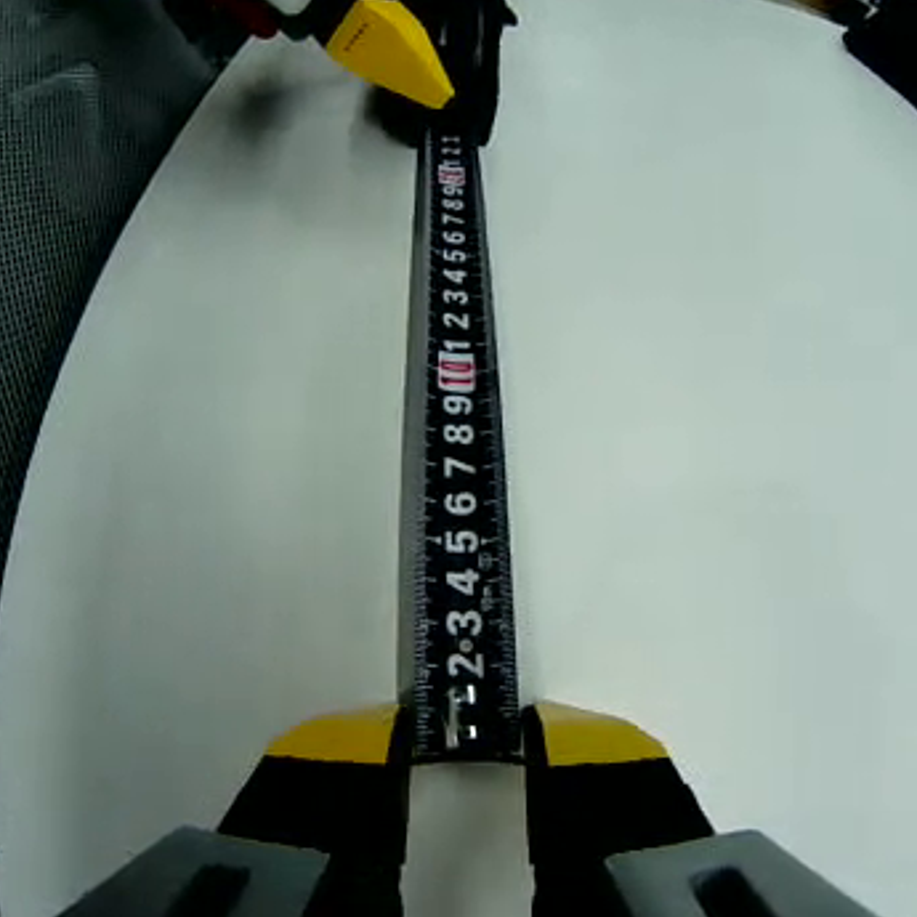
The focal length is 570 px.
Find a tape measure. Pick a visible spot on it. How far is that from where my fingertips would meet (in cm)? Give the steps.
Where the fingertips would meet: at (466, 699), depth ≈ 12.5 cm
Tape measure: at (455, 426), depth ≈ 15.0 cm
Ahead = object depth − fingertip depth = 15.0 − 12.5 = 2.5 cm
Right of the fingertips ≈ -0.2 cm
Down from the fingertips ≈ -6.6 cm
Total distance = √(ahead² + right² + down²) = √(2.5² + (-0.2)² + (-6.6)²) = 7.1 cm
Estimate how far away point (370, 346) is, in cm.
17.8
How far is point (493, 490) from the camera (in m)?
0.14
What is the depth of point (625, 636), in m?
0.13
